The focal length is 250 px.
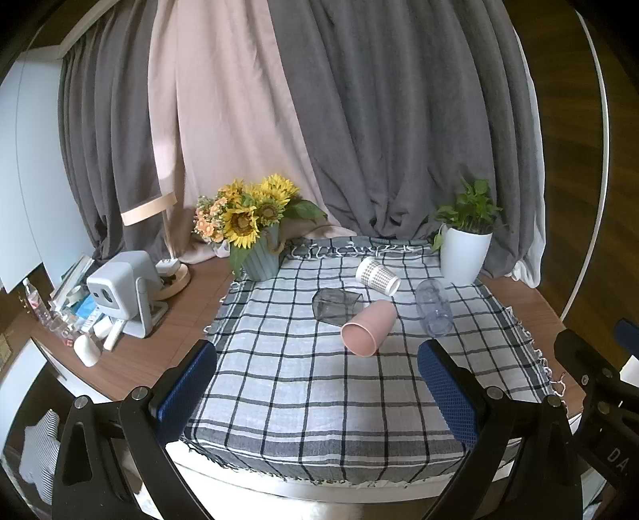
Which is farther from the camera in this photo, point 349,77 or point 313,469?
point 349,77

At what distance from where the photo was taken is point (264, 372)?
285 mm

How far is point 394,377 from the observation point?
10.28 inches

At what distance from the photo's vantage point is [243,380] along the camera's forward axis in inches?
10.84

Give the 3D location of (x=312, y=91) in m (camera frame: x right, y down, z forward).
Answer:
(-0.007, -0.337, 0.372)

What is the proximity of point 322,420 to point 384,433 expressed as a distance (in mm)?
67

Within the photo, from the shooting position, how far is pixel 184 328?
0.387m

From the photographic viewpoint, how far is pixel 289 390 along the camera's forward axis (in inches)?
10.33

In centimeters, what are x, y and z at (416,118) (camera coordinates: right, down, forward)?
(19.4, -29.4, 37.8)

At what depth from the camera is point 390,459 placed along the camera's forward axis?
6.97 inches

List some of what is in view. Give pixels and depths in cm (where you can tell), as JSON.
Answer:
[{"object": "clear plastic cup", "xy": [434, 306]}, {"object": "smoky grey square glass", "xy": [336, 306]}, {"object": "pink cup", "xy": [370, 327]}, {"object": "white patterned paper cup", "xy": [378, 275]}, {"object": "sunflower vase", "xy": [260, 256]}, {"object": "checked cloth", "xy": [304, 384], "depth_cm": 26.8}]

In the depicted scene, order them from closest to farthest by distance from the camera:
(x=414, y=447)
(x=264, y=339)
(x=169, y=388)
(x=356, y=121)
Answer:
(x=169, y=388), (x=414, y=447), (x=264, y=339), (x=356, y=121)

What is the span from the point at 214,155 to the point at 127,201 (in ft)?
0.982

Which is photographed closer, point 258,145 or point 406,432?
point 406,432

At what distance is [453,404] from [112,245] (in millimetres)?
831

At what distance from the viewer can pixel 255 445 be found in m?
0.202

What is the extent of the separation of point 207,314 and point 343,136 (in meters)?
0.416

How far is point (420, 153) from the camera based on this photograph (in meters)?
0.413
